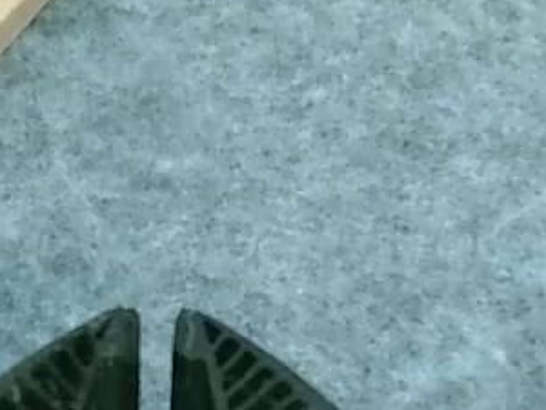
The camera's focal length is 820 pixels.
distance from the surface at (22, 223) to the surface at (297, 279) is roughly 5.3 cm
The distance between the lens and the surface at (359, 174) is 16.3 cm.
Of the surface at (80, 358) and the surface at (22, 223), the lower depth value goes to the surface at (80, 358).
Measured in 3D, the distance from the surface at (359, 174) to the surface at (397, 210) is 1.0 cm.
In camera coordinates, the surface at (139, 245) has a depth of 15.3 cm.
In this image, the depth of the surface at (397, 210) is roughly 16.3 cm.
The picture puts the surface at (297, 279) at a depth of 15.6 cm.
